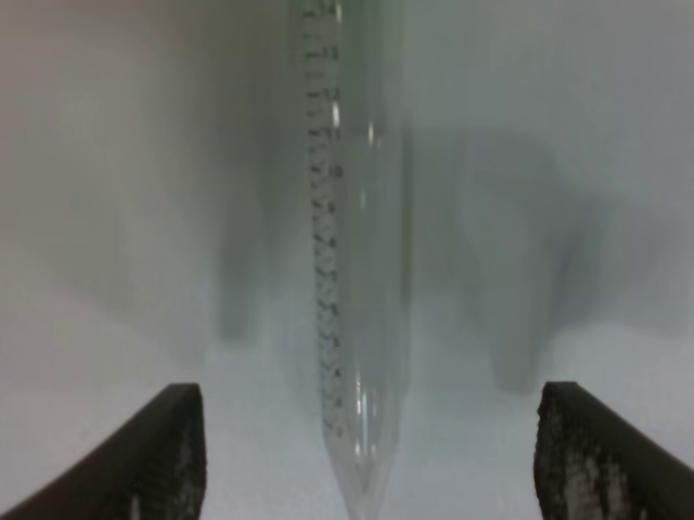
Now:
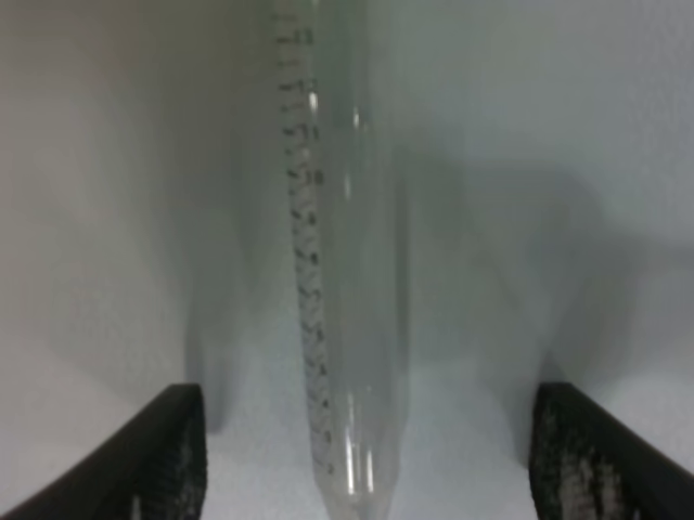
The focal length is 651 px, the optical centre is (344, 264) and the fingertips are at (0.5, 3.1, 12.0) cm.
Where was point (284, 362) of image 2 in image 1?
[298, 322]
